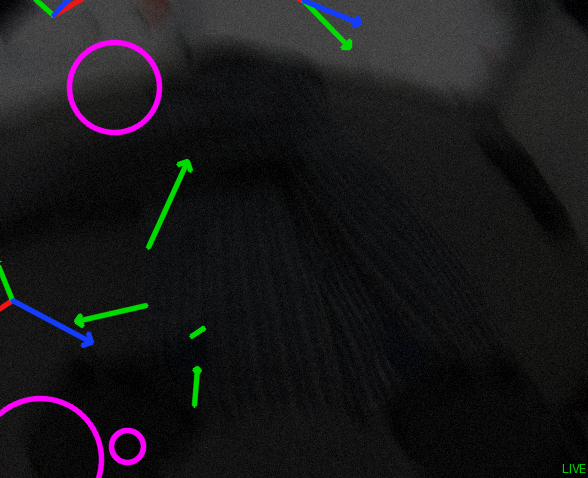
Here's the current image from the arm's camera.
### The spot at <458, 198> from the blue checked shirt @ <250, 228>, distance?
I'd say 0.316 m.

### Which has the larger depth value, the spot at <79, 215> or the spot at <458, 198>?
The spot at <458, 198>, by depth.

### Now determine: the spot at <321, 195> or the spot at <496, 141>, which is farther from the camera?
The spot at <496, 141>, it's more distant.

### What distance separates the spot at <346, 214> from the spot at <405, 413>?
About 0.191 m.

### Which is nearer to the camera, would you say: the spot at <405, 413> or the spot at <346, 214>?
Pretty sure it's the spot at <405, 413>.

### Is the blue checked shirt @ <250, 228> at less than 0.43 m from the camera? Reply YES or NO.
YES

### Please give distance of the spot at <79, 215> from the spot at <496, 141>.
Just about 0.861 m.

